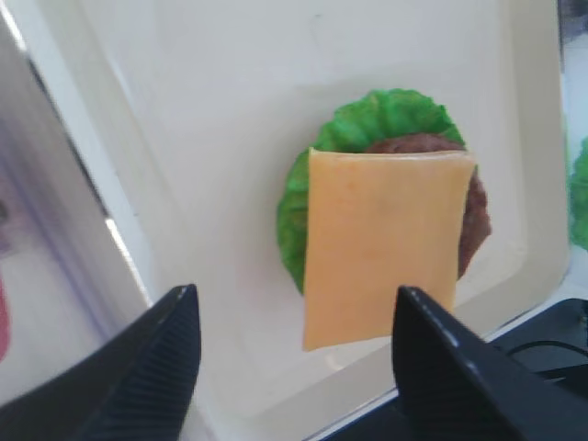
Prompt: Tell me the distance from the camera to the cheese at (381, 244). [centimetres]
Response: 19.5 cm

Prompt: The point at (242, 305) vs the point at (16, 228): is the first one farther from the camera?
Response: yes

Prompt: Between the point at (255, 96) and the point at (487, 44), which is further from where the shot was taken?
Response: the point at (487, 44)

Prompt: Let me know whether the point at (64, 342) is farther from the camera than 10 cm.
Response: yes

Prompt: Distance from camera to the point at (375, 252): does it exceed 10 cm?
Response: yes

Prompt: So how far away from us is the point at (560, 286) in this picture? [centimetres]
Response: 30.3 cm

